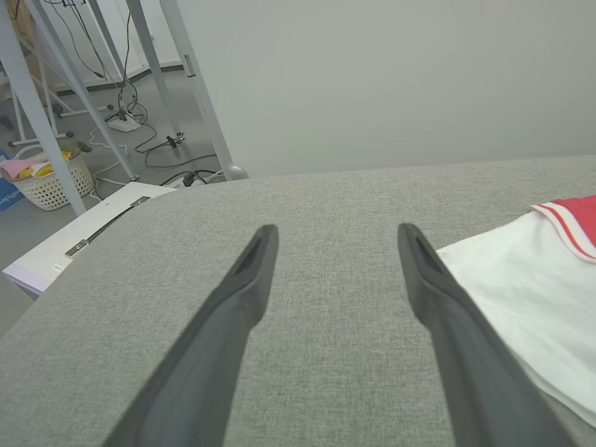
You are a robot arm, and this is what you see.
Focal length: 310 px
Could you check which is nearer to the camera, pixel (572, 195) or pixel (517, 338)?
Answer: pixel (517, 338)
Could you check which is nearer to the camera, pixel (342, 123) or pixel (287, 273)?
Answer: pixel (287, 273)
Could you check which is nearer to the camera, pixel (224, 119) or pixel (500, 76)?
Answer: pixel (500, 76)
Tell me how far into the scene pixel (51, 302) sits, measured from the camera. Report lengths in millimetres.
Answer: roughly 263 mm
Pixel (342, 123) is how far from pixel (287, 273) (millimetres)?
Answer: roughly 374 mm
